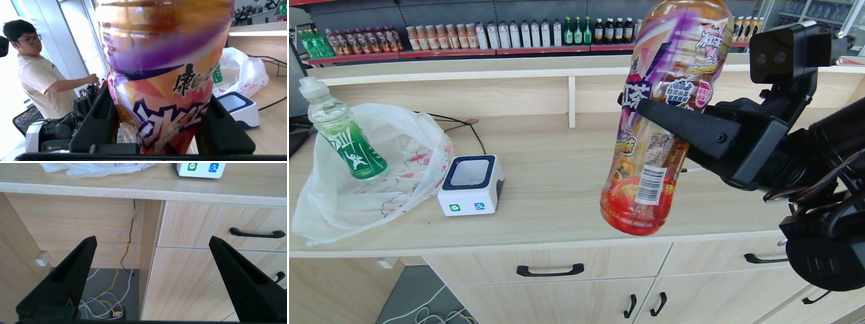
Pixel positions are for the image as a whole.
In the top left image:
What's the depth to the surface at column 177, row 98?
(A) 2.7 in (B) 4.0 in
A
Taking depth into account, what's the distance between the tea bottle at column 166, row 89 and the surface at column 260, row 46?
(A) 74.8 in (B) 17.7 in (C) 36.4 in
C
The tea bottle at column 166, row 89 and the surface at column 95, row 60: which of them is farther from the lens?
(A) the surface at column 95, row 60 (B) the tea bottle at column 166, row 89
A
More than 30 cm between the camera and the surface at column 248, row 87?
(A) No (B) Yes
B
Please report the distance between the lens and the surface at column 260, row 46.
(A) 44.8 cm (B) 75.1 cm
B
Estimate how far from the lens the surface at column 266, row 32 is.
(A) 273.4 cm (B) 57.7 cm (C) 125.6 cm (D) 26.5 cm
B
